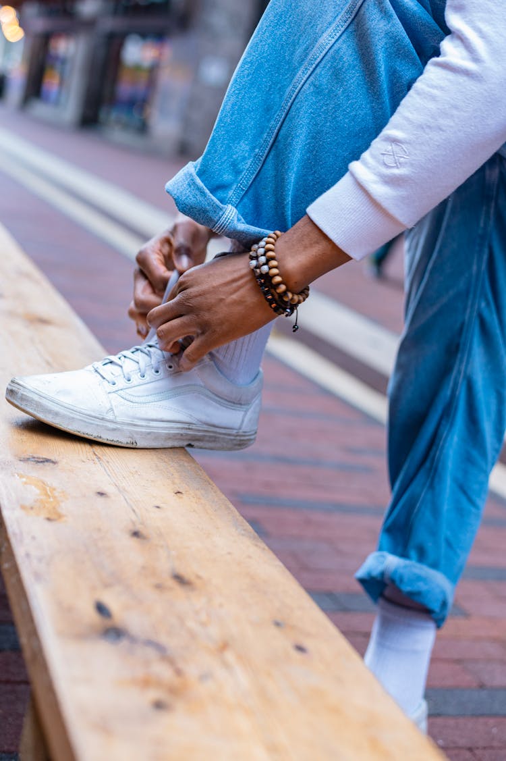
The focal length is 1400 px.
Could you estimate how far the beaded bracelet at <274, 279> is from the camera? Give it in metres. 1.43 m
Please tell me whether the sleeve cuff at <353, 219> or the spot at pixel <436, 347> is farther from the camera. The spot at pixel <436, 347>
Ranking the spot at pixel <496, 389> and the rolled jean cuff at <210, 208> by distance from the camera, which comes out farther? The spot at pixel <496, 389>
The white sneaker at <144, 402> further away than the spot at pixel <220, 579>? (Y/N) Y
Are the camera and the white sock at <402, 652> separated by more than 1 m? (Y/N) Y
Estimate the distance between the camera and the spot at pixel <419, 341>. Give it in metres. 1.73 m
